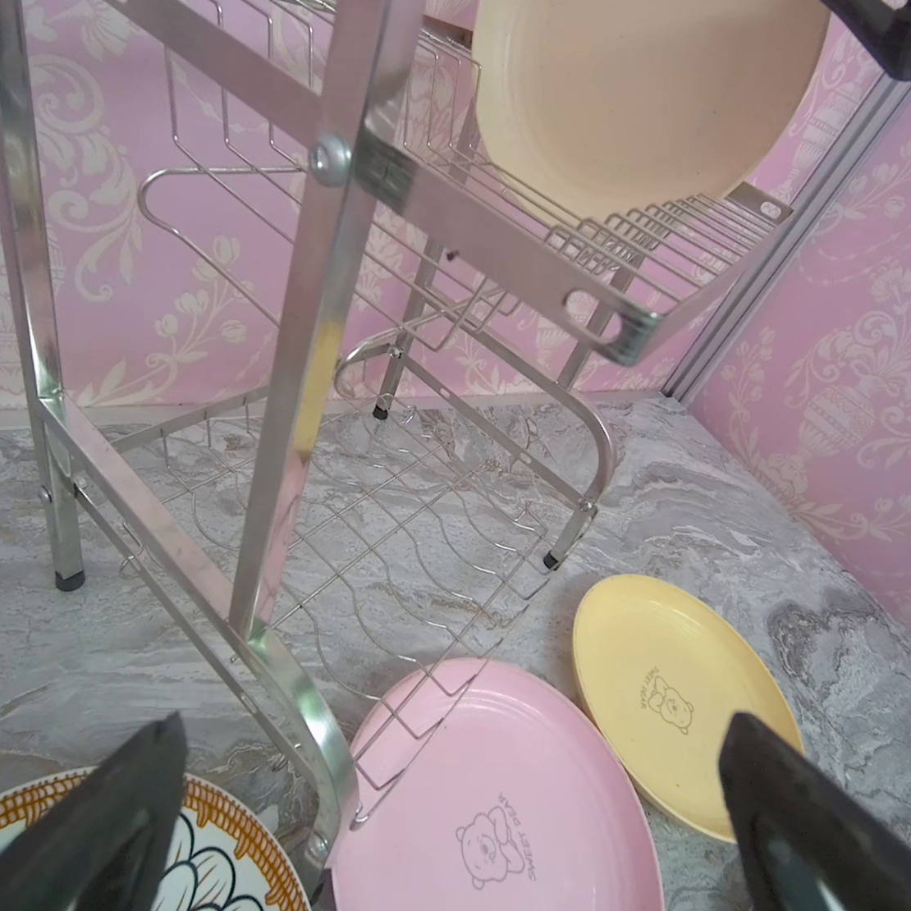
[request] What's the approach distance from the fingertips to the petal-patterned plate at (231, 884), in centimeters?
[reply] Around 8.6 cm to go.
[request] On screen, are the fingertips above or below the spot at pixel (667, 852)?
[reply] The fingertips appear above the spot at pixel (667, 852) in the image.
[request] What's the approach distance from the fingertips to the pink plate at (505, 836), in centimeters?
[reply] Around 13.8 cm to go.
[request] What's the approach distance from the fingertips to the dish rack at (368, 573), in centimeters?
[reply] Around 29.1 cm to go.
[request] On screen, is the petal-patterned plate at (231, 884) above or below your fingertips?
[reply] The petal-patterned plate at (231, 884) appears below the fingertips in the shot.
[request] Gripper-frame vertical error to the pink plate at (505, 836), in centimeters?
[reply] The gripper's vertical error to the pink plate at (505, 836), expressed in its own frame, is 27.6 cm down.
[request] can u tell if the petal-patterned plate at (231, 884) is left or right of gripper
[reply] Should be left.
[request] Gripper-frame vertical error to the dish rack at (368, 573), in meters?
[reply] The gripper's vertical error to the dish rack at (368, 573), expressed in its own frame, is 0.210 m down.
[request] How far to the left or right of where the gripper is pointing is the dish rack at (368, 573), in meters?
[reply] About 0.064 m to the left, I think.
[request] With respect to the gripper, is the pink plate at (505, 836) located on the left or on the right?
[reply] From what I can see, right.
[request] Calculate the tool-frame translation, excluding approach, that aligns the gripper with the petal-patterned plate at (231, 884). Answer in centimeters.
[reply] Go 10.5 cm to the left and 21.5 cm down.
